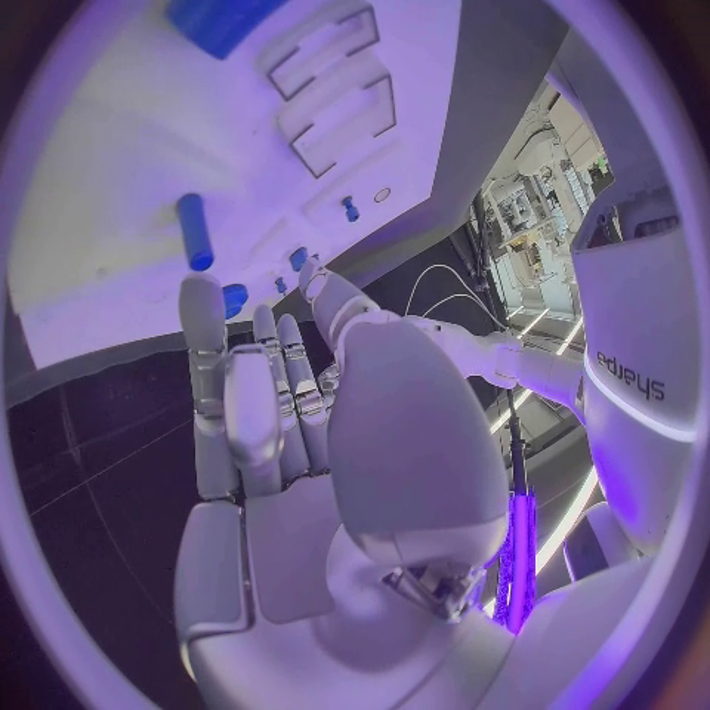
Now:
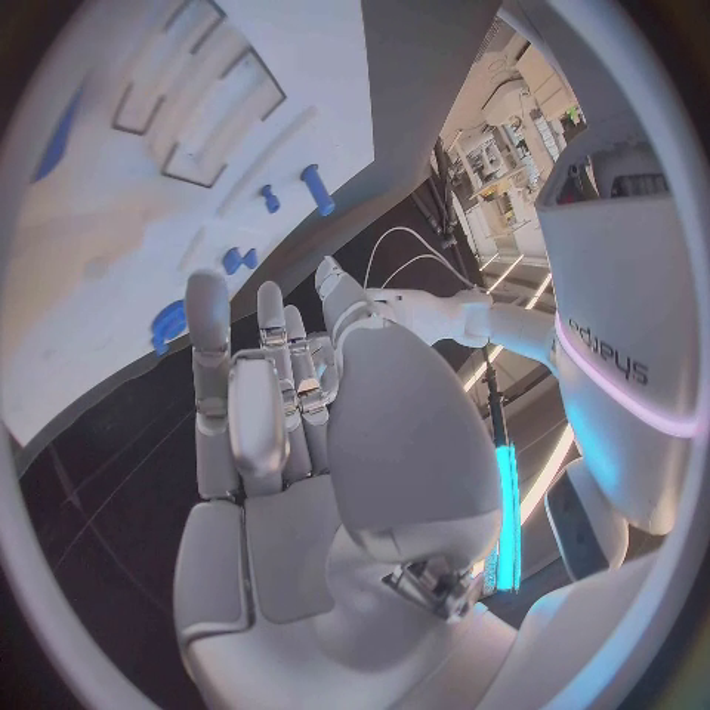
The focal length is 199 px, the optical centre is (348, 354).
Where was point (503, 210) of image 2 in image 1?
[531, 262]
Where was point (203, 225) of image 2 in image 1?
[287, 215]
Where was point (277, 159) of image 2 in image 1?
[364, 175]
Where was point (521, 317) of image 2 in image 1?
[550, 361]
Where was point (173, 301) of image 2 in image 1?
[231, 283]
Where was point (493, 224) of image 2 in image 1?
[520, 275]
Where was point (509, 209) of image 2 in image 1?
[537, 260]
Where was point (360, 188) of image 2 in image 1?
[412, 221]
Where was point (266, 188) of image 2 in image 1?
[348, 199]
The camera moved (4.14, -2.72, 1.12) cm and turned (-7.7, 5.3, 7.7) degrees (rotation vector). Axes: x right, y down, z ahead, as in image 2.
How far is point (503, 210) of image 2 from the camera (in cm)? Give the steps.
Match in image 1: (531, 262)
Lens distortion: too large to triangulate
Estimated depth ~ 219.5 cm
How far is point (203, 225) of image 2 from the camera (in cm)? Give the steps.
Match in image 1: (287, 215)
Lens distortion: too large to triangulate
Estimated depth ~ 13.9 cm
